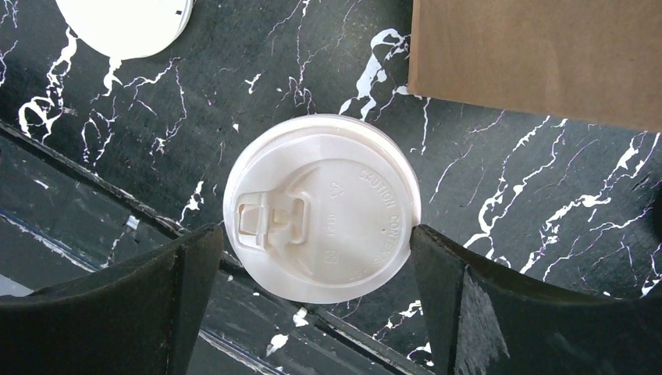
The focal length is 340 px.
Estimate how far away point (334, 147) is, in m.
0.136
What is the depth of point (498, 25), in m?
0.111
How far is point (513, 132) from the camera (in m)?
0.247
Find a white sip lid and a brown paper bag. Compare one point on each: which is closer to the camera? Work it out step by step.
White sip lid: pixel (322, 195), depth ≈ 14.2 cm
Brown paper bag: pixel (559, 58), depth ≈ 8.7 cm
Comparison: 8.7 < 14.2
Answer: brown paper bag
